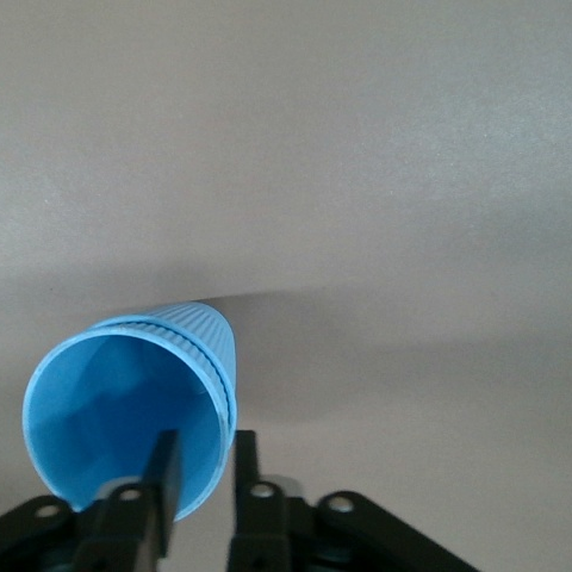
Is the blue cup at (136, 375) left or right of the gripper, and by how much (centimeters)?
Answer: Around 4.6 cm left.
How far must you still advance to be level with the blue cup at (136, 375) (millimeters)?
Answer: Approximately 101 mm.
